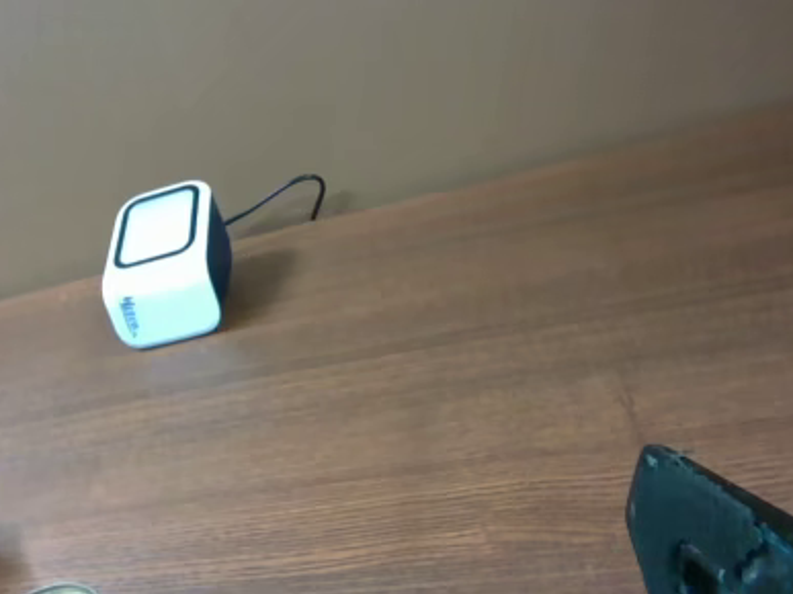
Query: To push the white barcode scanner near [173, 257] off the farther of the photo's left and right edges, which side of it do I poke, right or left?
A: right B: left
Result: B
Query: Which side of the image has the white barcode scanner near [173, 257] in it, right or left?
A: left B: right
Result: A
